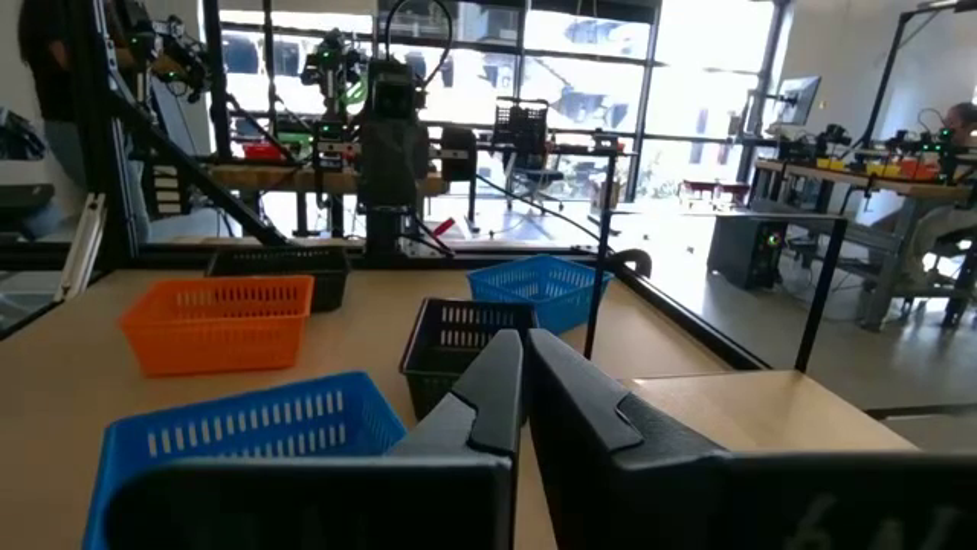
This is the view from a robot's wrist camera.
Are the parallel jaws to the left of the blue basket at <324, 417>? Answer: nope
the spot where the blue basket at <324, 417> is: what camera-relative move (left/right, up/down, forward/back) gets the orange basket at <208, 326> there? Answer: 12.3 cm to the right, 6.2 cm down, 6.3 cm back
